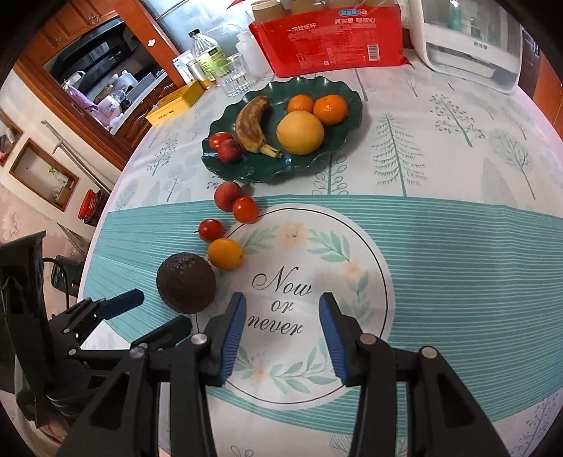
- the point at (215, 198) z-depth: 0.24 meters
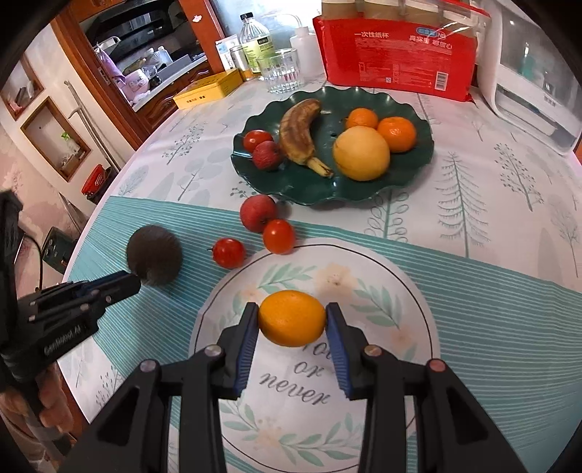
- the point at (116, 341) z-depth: 0.19 meters
